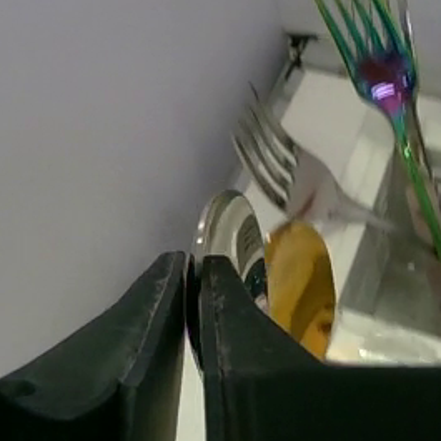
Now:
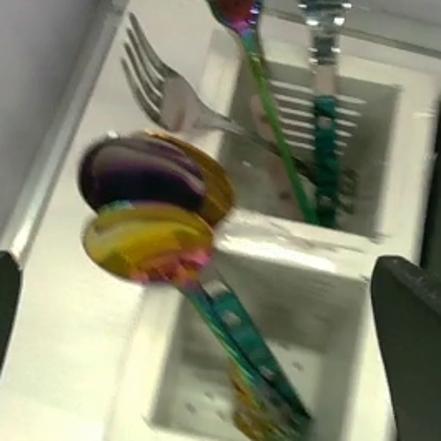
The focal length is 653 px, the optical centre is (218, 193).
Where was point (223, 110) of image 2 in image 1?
[370, 202]
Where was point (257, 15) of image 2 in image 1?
[409, 93]
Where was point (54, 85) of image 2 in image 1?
[218, 171]
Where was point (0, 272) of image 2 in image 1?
on the gripper
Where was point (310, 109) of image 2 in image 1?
out of view
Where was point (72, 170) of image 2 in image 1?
hidden
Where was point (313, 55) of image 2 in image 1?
out of view
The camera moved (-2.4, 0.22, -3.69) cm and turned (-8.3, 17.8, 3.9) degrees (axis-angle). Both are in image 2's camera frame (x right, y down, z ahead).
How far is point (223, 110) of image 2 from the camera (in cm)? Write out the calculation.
Match in image 1: (370, 202)
Lens distortion: small
With the camera's turn undone = (370, 202) rotated by (8.3, -17.8, -3.9) degrees = (162, 104)
Disparity in x = 162 - 223 = -61 px
Pixels from centre = 162 - 218 = -56 px
Depth = (focal length * move right - pixels from centre * move ahead) / disparity = (653 * (-2.4) - (-56) * (-3.69)) / (-61) = (-1567.2 - 206.64) / (-61) = -1773.84 / (-61) = 29.1 cm
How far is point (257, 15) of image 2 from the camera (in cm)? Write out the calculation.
Match in image 1: (409, 93)
Lens distortion: small
With the camera's turn undone = (409, 93) rotated by (8.3, -17.8, -3.9) degrees = (193, -7)
Disparity in x = 193 - 257 = -64 px
Pixels from centre = 193 - 218 = -25 px
Depth = (focal length * move right - pixels from centre * move ahead) / disparity = (653 * (-2.4) - (-25) * (-3.69)) / (-64) = (-1567.2 - 92.25) / (-64) = -1659.45 / (-64) = 25.9 cm
